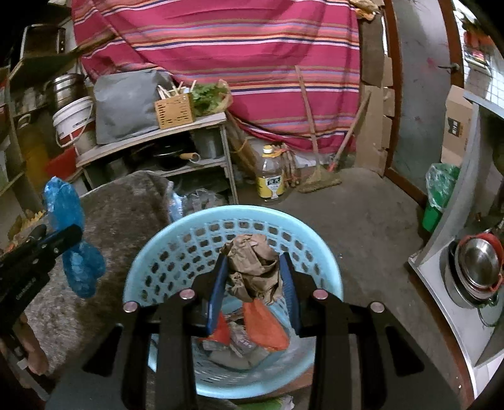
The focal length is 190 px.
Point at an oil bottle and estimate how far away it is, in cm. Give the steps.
Pixel: (268, 175)
Edges: (265, 145), (272, 200)
Size in pixels = √((272 − 265)² + (200 − 145)²) = 55 px
True size ≈ 31.6 cm
Depth = focal length × true size / size in pixels = 190 × 31.6 / 55 = 109.2 cm
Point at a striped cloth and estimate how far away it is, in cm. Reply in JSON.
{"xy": [251, 44], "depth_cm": 82.3}
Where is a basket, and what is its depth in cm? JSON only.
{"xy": [174, 111], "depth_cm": 67.9}
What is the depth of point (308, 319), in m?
0.064
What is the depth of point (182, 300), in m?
0.069
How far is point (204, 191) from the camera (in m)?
1.002
